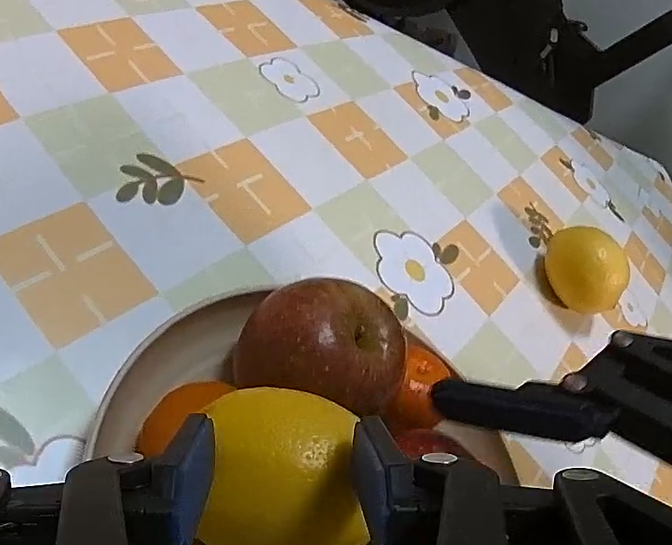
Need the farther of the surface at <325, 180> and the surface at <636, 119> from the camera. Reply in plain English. As for the surface at <325, 180> and the surface at <636, 119>, the farther away is the surface at <636, 119>.
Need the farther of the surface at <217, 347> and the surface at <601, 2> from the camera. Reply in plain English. As for the surface at <217, 347> and the surface at <601, 2>, the farther away is the surface at <601, 2>.
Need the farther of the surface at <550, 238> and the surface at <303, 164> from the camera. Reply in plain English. As for the surface at <550, 238> and the surface at <303, 164>, the farther away is the surface at <550, 238>.
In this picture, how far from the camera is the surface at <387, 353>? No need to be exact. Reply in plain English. In camera coordinates, the surface at <387, 353> has a depth of 0.24 metres.
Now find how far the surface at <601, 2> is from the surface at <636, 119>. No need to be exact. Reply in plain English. The distance from the surface at <636, 119> to the surface at <601, 2> is 0.30 metres.
